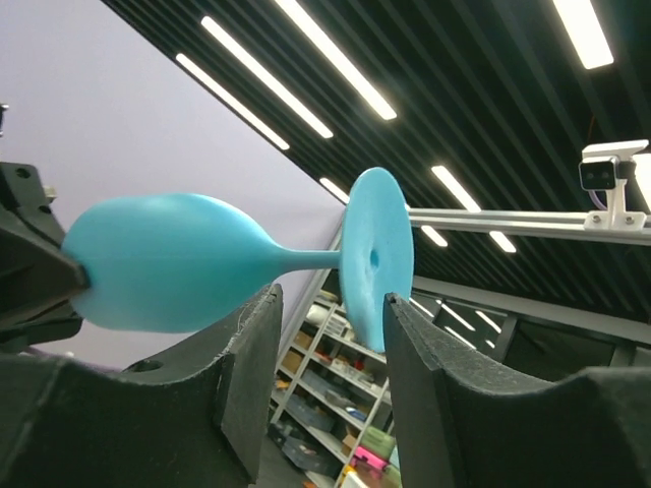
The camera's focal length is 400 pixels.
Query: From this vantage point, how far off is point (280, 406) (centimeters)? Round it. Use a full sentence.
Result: From where the picture was taken, point (280, 406) is about 510 cm away.
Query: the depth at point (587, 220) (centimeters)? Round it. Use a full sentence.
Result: The range from the camera to point (587, 220) is 56 cm.
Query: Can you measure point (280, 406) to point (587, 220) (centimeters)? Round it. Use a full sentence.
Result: Point (587, 220) lies at a distance from point (280, 406) of about 510 cm.
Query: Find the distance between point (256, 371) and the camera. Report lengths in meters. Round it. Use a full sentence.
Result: From where the picture was taken, point (256, 371) is about 0.11 m away.
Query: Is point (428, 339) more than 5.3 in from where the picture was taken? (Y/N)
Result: N
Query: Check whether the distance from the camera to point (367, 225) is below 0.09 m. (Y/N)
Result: N
